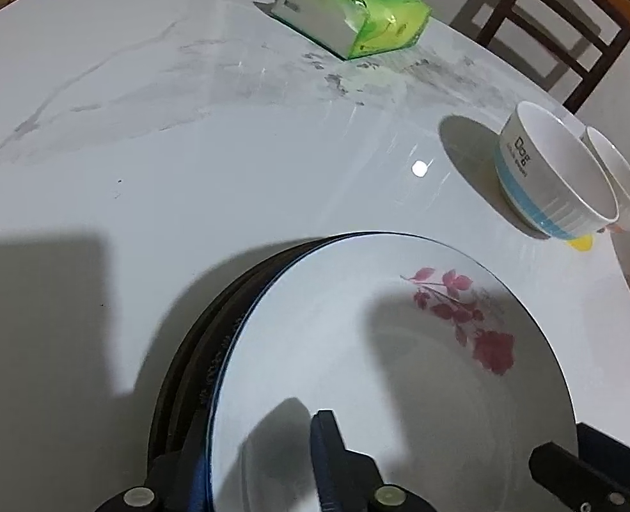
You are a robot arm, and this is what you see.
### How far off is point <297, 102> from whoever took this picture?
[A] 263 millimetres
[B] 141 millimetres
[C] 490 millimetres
A

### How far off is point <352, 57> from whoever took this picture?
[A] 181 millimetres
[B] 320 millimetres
B

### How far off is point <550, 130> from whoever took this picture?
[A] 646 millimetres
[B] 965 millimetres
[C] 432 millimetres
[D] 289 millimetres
D

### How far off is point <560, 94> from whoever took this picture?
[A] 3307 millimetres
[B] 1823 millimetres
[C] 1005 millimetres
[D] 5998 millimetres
C

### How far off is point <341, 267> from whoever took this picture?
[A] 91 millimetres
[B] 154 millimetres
B

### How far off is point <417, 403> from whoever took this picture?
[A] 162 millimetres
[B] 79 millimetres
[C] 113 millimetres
A

